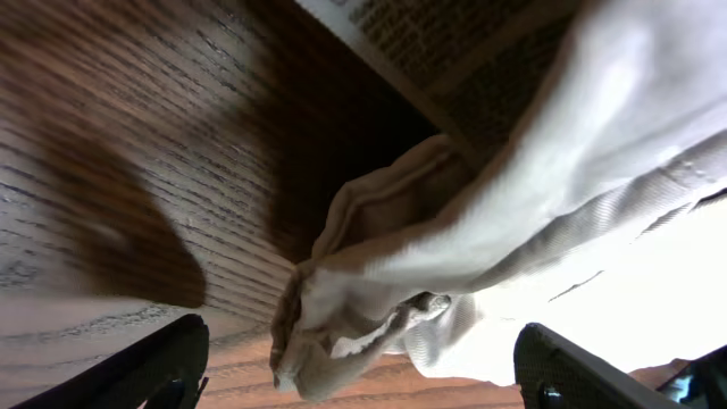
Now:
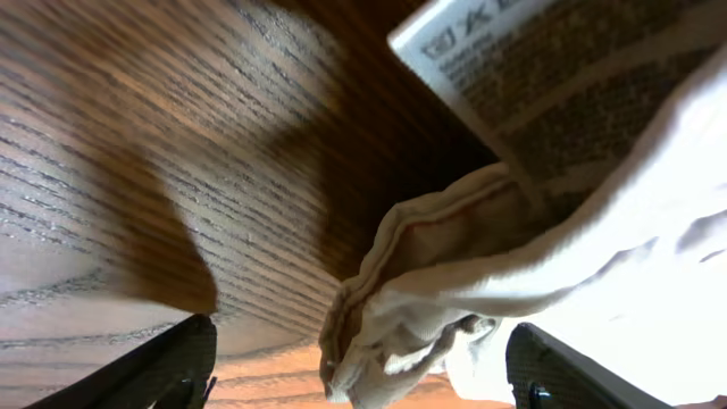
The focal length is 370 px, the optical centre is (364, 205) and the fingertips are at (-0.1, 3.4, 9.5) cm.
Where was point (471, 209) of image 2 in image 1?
[421, 184]
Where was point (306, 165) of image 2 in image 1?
[245, 141]
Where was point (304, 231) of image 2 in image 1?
[251, 213]
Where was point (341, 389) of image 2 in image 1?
[287, 376]
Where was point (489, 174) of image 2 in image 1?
[433, 146]
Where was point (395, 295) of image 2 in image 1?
[328, 275]
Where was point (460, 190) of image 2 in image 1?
[407, 164]
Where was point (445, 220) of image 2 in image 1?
[395, 197]
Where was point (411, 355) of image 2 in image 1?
[364, 337]
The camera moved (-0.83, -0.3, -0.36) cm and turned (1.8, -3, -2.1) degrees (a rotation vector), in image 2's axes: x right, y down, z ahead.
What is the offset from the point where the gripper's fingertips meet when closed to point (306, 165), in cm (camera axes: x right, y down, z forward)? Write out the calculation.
Same point in image 1: (245, 141)
Lens distortion: small
With the camera's turn undone = (245, 141) rotated by (-1.8, 3, 2.1) degrees = (269, 150)
Disparity in x = 269 - 306 = -37 px
Pixels from centre = 269 - 364 = -95 px
Depth = (focal length * move right - pixels from centre * move ahead) / disparity = (370 * (-0.83) - (-95) * (-0.36)) / (-37) = (-307.1 - 34.2) / (-37) = -341.3 / (-37) = 9.2 cm
Right of the camera = (x - centre x) * depth / focal length = (306 - 364) * 9.2 / 370 = -1.4 cm
Down from the camera = (y - centre y) * depth / focal length = (165 - 205) * 9.2 / 370 = -1.0 cm
Offset = (right, down, depth) - fingertips = (-1.4, -1.0, 9.2) - (-0.1, 3.4, 9.5) = (-1.3, -4.4, -0.3) cm
Between the fingers? no
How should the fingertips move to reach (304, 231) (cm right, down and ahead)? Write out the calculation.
Same point in image 1: (251, 213)
Lens distortion: small
With the camera's turn undone = (251, 213) rotated by (-1.8, 3, 2.1) degrees = (271, 221)
Disparity in x = 271 - 304 = -33 px
Pixels from centre = 271 - 364 = -93 px
Depth = (focal length * move right - pixels from centre * move ahead) / disparity = (370 * (-0.83) - (-93) * (-0.36)) / (-33) = (-307.1 - 33.48) / (-33) = -340.58 / (-33) = 10.3 cm
Right of the camera = (x - centre x) * depth / focal length = (304 - 364) * 10.3 / 370 = -1.7 cm
Down from the camera = (y - centre y) * depth / focal length = (231 - 205) * 10.3 / 370 = 0.7 cm
Offset = (right, down, depth) - fingertips = (-1.7, 0.7, 10.3) - (-0.1, 3.4, 9.5) = (-1.6, -2.7, 0.8) cm
Between the fingers? no
